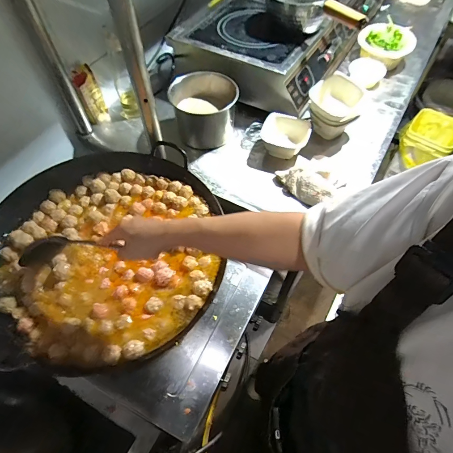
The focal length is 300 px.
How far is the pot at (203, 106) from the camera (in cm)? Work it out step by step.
Opposite edges: (203, 70), (203, 151)
Physical size ~ 21.3 cm
Size in the image = 151 - 70 = 81 px
Distance = focal length * physical size / size in the image = 300 * 21.3 / 81 = 78.9 cm
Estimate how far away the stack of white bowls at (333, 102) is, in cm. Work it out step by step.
Opposite edges: (357, 85), (313, 131)
Physical size ~ 16.8 cm
Size in the image = sqrt((357 - 313)**2 + (131 - 85)**2) = 64 px
Distance = focal length * physical size / size in the image = 300 * 16.8 / 64 = 78.8 cm
